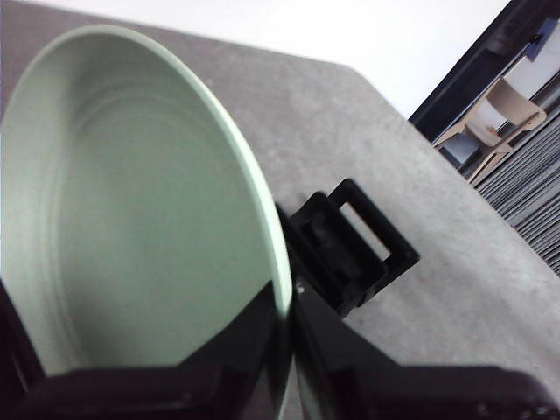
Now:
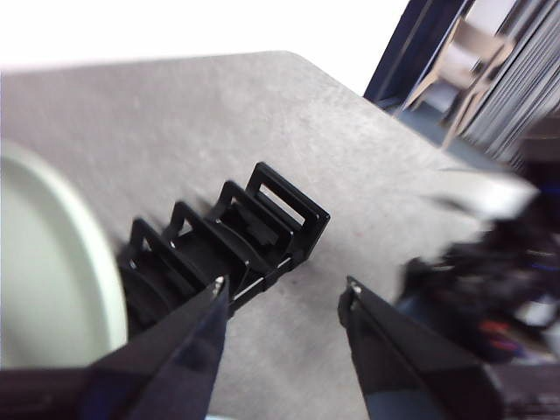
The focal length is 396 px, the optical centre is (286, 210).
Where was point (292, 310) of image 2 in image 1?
hidden
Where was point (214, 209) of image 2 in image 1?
[291, 220]
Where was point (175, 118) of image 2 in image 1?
[246, 108]
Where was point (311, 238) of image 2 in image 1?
[391, 276]
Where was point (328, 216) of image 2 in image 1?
[418, 258]
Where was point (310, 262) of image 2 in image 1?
[376, 300]
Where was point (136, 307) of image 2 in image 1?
hidden
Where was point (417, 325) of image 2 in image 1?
on the gripper
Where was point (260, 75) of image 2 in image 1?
[327, 85]
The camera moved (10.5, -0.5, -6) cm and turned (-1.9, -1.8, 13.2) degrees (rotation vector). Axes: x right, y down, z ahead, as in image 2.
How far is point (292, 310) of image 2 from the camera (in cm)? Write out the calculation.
Same point in image 1: hidden, so can't triangulate
Depth ≈ 45.0 cm
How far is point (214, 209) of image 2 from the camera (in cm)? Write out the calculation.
Same point in image 1: (291, 220)
Lens distortion: small
With the camera's turn undone = (291, 220) rotated by (1.9, 1.8, -13.2) degrees = (304, 204)
Shift in x = 304 - 214 = 90 px
Pixels from centre = 304 - 286 = 18 px
Depth = (focal length * move right - pixels from centre * move ahead) / shift = (396 * 10.5 - 18 * (-6)) / 90 = (4158 - (-108)) / 90 = 4266 / 90 = 47.4 cm
